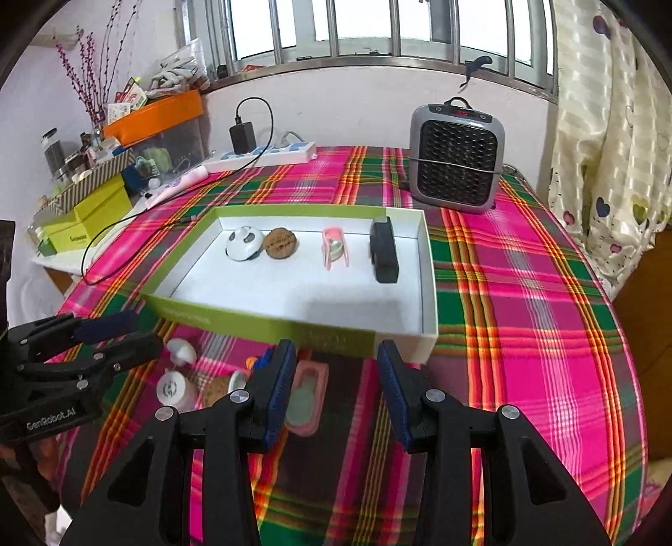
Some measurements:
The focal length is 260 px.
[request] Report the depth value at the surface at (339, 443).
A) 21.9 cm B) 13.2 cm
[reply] B
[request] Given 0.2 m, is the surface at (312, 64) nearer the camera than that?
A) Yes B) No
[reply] B
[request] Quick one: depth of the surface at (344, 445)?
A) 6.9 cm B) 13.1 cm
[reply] B
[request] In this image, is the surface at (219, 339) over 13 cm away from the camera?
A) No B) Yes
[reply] B
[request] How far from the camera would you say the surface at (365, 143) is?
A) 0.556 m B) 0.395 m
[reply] A
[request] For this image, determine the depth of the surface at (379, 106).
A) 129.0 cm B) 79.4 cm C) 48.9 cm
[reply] C
